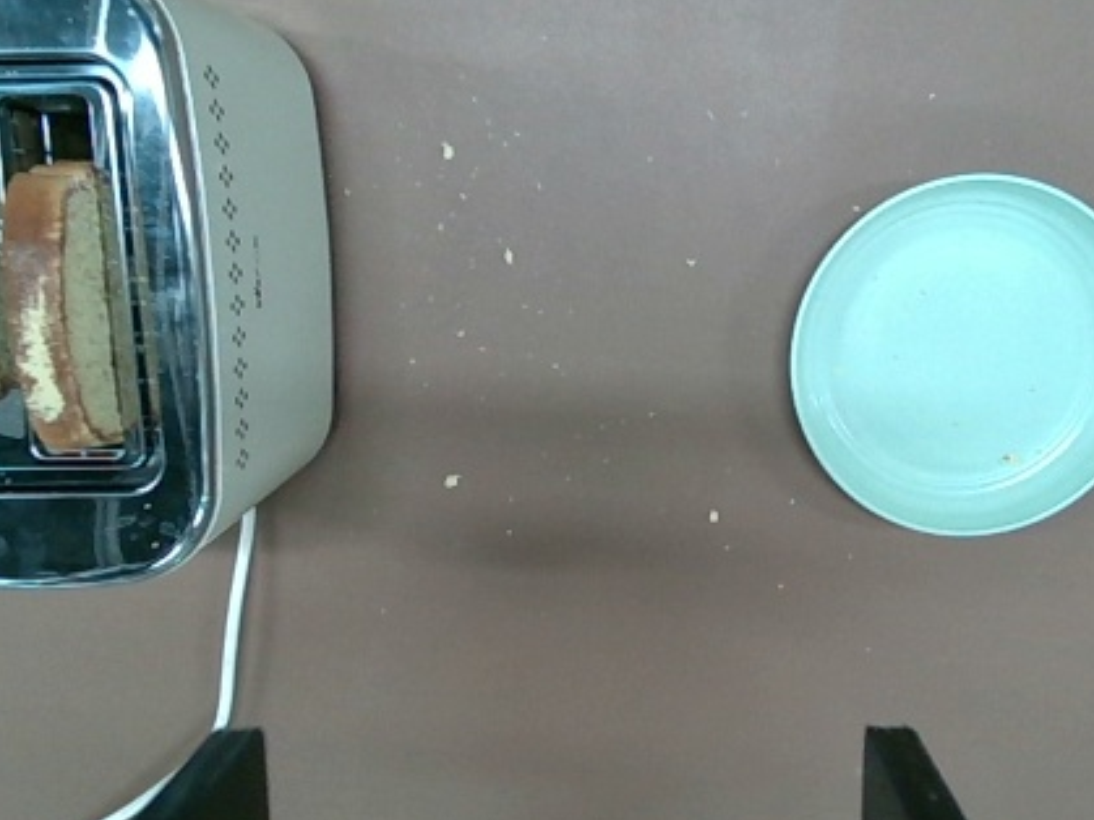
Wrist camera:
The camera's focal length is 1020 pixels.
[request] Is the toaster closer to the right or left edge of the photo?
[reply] left
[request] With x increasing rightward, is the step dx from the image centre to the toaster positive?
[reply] no
